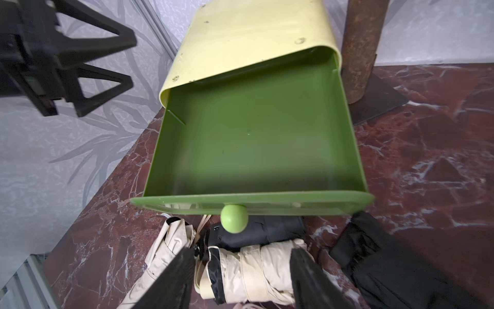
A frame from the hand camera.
### gripper pushed 6 cm where it points... still short of the drawer near (254, 139)?
yes

### how far should the hand go to the side and up or down to be in front of the drawer near (254, 139)
right: 1.4 cm, up: 1.0 cm

### Should the end effector go left or right so it's aligned with the black umbrella near (262, 230)?
right

### In gripper-forward terms, how far away is the black umbrella near (262, 230) from the tips?
12.1 cm

